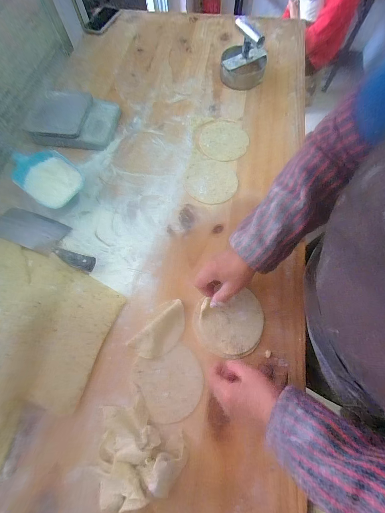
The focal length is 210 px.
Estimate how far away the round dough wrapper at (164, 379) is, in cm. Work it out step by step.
Edge pixels: (161, 357), (182, 420)
Real size across the view ≈ 12.3 cm
Size in the image = √((182 - 161)² + (420 - 357)²) = 66 px
Distance = focal length × real size / size in the image = 210 × 12.3 / 66 = 39.1 cm
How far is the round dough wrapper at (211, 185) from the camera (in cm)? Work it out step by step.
Edge pixels: (185, 182), (238, 182)
Real size across the view ≈ 13.5 cm
Size in the image = 238 - 185 = 53 px
Distance = focal length × real size / size in the image = 210 × 13.5 / 53 = 53.5 cm
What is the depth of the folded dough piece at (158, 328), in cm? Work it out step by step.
Edge pixels: (183, 306), (136, 354)
Real size across the view ≈ 13.1 cm
Size in the image = √((183 - 136)² + (354 - 306)²) = 67 px
Distance = focal length × real size / size in the image = 210 × 13.1 / 67 = 41.1 cm
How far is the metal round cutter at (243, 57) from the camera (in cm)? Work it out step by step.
Edge pixels: (254, 26), (231, 88)
Real size across the view ≈ 19.2 cm
Size in the image = √((254 - 231)² + (88 - 26)²) = 66 px
Distance = focal length × real size / size in the image = 210 × 19.2 / 66 = 61.1 cm
